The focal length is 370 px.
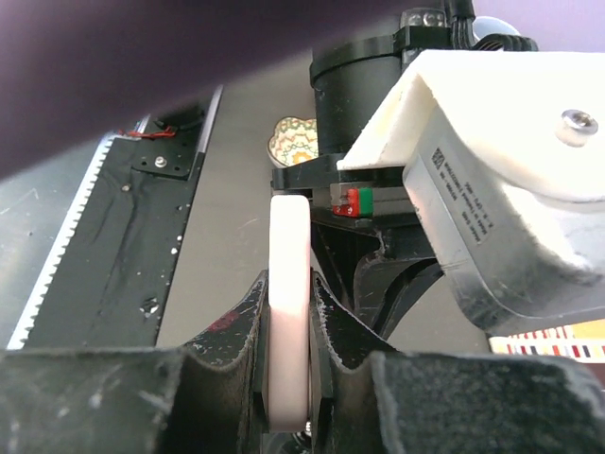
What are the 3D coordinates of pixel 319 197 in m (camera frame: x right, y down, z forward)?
(0.007, -0.012, 0.140)

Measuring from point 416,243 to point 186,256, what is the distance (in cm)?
35.0

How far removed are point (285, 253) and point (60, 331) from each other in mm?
348

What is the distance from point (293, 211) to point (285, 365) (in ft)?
0.144

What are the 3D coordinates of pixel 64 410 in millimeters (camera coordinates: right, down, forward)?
(-20, 15, 30)

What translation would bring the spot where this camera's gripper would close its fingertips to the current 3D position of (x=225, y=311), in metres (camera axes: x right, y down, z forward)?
(-0.078, 0.066, 0.245)

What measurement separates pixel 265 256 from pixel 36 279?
0.773 feet

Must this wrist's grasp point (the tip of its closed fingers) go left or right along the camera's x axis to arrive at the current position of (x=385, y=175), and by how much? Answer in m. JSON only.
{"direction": "right", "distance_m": 0.027}

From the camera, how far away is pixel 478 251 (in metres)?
0.061

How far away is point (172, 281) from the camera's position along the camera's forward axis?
1.312 ft

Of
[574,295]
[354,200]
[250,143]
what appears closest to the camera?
[574,295]

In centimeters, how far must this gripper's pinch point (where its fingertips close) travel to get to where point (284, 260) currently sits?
4.5

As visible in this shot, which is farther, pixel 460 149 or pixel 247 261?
pixel 247 261

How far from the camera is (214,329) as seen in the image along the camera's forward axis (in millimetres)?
89

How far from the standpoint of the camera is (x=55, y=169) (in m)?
0.434

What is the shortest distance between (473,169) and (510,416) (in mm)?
41

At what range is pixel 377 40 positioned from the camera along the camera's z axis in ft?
0.418

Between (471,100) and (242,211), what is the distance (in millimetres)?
406

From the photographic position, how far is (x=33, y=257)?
38.2 cm

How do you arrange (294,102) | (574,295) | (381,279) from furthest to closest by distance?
(294,102) → (381,279) → (574,295)

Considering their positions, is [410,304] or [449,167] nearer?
[449,167]

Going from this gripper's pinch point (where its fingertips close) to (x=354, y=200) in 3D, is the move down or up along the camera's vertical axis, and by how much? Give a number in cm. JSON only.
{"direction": "up", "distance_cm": 2.8}

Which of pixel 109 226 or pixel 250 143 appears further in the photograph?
pixel 250 143

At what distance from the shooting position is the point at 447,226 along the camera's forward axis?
0.226 ft

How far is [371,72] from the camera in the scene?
0.129m

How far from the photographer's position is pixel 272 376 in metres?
0.102

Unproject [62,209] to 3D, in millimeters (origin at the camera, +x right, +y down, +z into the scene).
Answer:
(-270, -23, 413)
